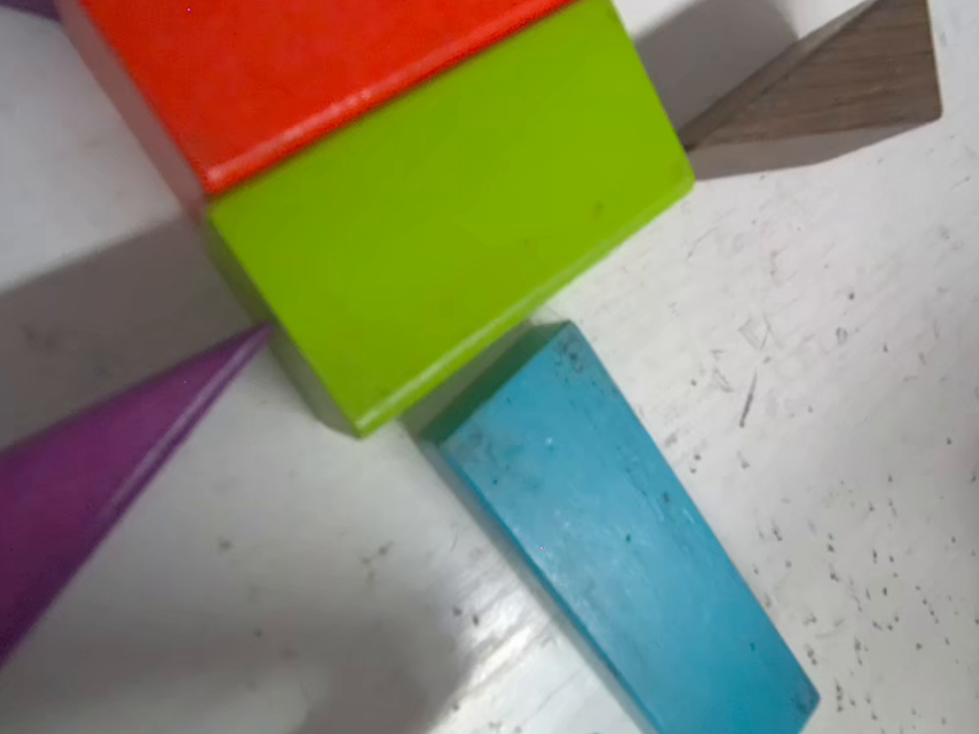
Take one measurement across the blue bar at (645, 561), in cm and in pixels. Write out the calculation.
True size ≈ 3.0 cm
Opposite edges: (566, 624), (702, 517)
Size in pixels = √((702 - 566)² + (624 - 517)²) = 173 px
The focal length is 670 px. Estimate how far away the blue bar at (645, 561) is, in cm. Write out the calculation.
Distance = focal length · true size / size in pixels = 670 · 3.0 / 173 = 11.6 cm
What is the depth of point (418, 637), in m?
0.113
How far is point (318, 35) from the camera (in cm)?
7.5
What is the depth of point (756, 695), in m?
0.127
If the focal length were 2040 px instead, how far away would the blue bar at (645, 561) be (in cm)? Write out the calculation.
Distance = focal length · true size / size in pixels = 2040 · 3.0 / 173 = 35.4 cm
